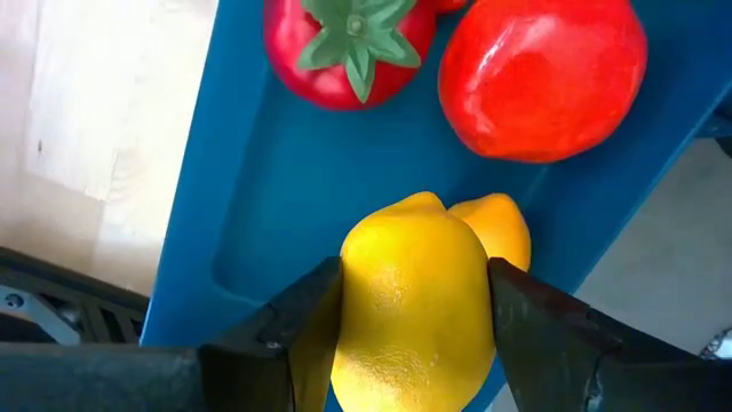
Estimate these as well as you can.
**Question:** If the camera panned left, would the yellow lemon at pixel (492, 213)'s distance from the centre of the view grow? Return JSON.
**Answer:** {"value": "yes"}

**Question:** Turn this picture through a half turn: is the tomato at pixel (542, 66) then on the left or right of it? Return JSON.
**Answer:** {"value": "left"}

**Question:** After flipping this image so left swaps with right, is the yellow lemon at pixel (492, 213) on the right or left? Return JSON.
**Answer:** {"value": "left"}

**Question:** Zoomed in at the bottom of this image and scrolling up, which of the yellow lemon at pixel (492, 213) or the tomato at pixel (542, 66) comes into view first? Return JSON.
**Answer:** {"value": "the yellow lemon"}

